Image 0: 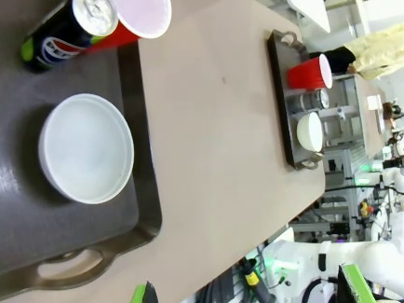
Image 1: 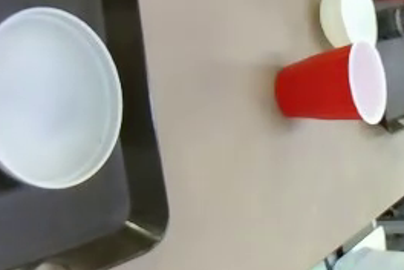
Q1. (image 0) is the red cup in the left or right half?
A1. Right

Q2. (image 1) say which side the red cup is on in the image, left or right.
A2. Right

